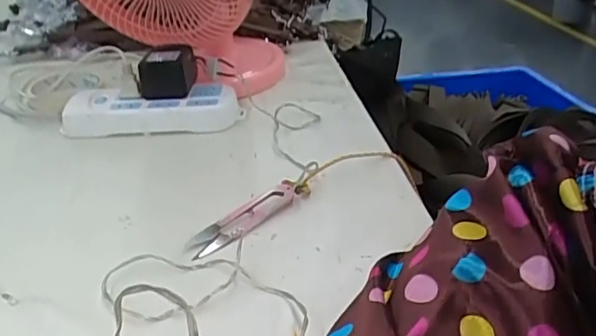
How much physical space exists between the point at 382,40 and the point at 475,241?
0.902 metres

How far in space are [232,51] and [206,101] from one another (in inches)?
8.79

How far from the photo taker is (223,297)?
0.363 meters

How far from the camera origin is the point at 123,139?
1.918 ft

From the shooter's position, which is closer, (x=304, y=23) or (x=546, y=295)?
(x=546, y=295)

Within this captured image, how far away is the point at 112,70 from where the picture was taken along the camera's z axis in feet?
2.445

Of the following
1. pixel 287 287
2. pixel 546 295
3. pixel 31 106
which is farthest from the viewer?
pixel 31 106

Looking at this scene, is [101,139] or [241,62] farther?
[241,62]

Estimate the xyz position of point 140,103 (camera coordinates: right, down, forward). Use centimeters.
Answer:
(-17.5, -7.2, 59.1)

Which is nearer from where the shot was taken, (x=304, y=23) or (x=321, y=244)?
(x=321, y=244)

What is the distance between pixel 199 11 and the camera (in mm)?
609

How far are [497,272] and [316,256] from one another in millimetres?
163

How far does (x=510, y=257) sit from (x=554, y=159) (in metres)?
0.058

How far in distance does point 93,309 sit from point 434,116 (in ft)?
2.224

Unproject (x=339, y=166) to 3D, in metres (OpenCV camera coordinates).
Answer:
(0.036, -0.001, 0.470)

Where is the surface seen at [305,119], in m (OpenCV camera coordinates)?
(0.008, -0.053, 0.589)

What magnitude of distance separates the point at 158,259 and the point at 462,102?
0.782 meters

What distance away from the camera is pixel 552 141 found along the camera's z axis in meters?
0.292

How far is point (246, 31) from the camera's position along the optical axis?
2.683 ft

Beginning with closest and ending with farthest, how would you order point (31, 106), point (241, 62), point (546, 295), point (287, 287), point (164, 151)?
point (546, 295)
point (287, 287)
point (164, 151)
point (31, 106)
point (241, 62)

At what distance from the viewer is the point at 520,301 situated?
0.821ft

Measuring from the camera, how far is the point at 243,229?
1.386ft

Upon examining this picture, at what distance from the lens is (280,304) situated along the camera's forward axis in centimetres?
35.9
